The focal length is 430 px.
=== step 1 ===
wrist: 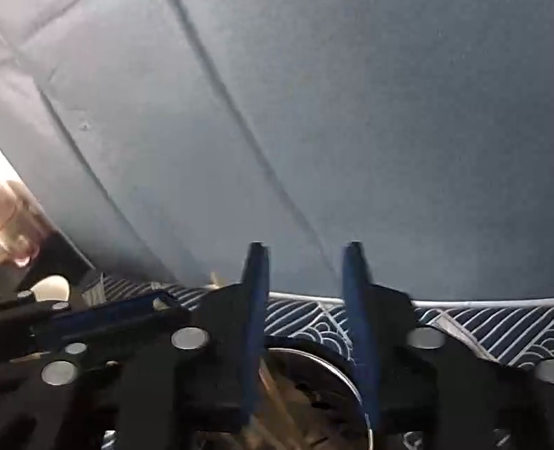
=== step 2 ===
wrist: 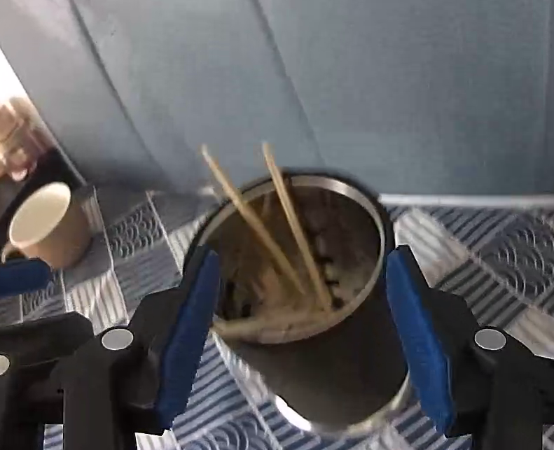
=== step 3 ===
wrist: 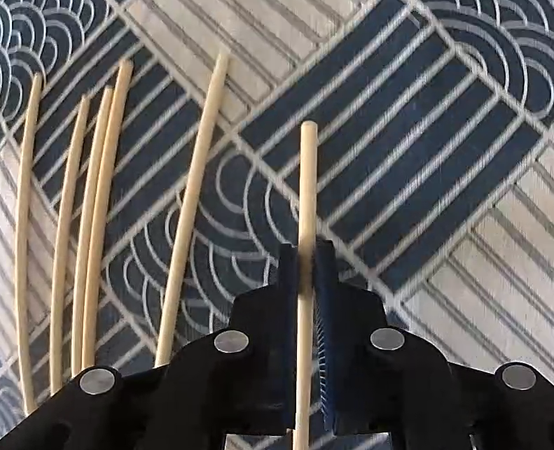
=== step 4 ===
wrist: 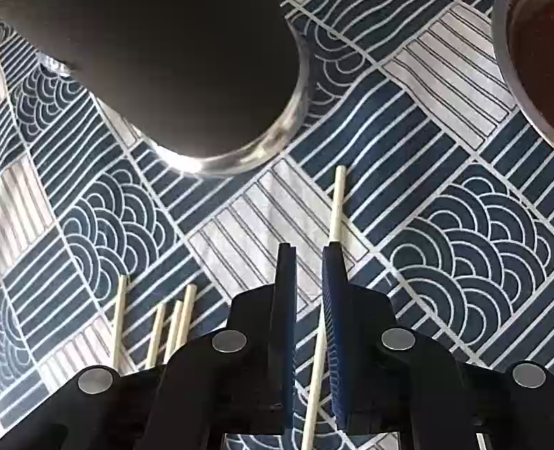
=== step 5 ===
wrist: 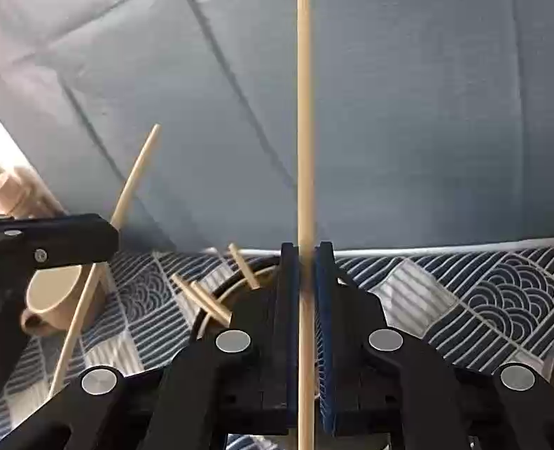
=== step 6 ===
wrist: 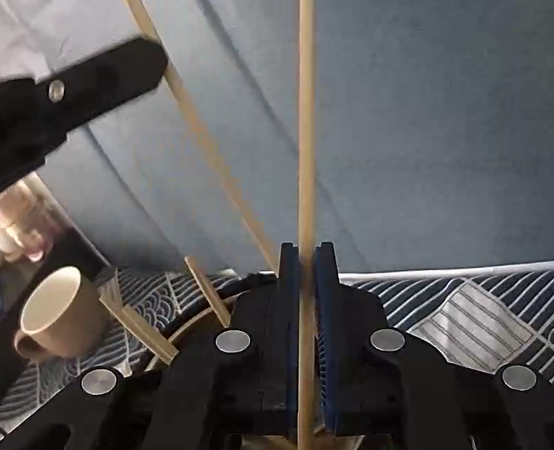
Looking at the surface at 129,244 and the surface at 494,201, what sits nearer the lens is the surface at 494,201.
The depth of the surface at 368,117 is 24 cm.
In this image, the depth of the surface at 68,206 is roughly 51 cm.
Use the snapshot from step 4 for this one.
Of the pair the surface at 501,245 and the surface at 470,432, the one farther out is the surface at 501,245.
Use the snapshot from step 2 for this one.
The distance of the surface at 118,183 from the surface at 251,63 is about 31 cm.
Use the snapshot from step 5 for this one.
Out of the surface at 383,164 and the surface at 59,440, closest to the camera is the surface at 59,440.
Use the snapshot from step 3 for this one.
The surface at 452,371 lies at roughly 7 cm from the camera.
